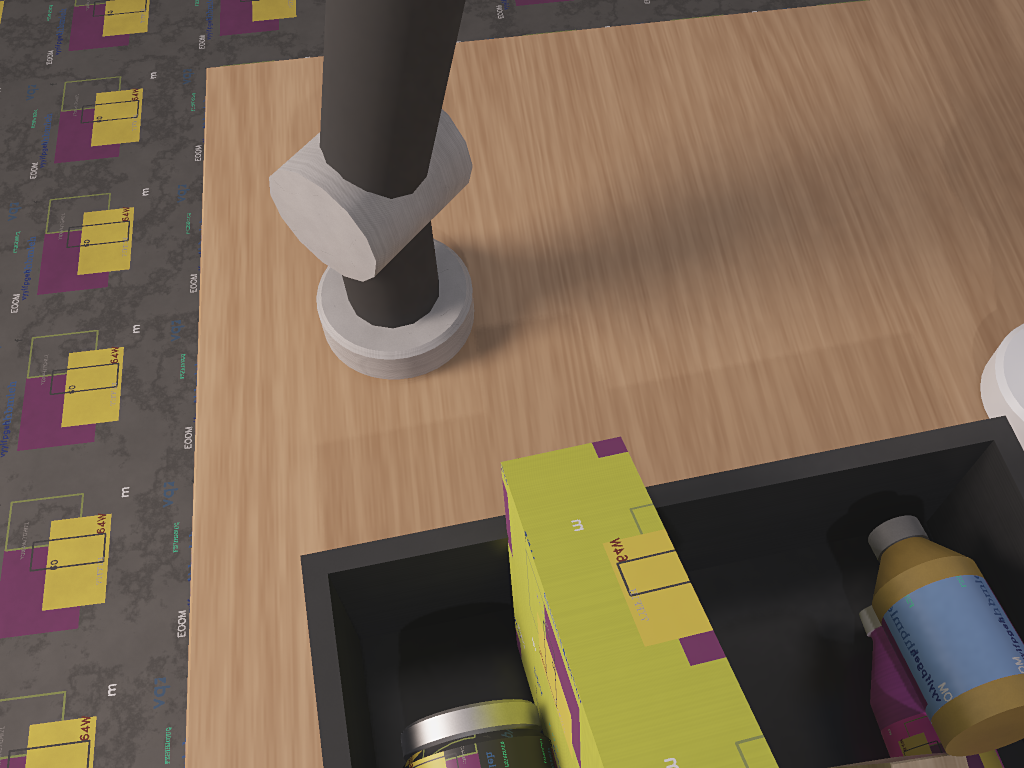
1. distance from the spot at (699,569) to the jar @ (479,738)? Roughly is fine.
21 centimetres
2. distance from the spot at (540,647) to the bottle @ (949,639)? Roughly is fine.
20 centimetres
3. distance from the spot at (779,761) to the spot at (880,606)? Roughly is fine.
12 centimetres
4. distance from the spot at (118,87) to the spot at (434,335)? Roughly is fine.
173 centimetres
